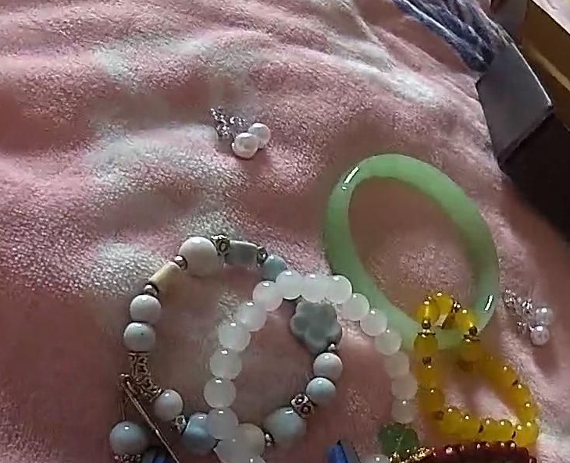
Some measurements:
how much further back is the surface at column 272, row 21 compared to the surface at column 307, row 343 75mm
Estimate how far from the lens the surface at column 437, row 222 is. 179mm
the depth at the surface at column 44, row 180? 121mm
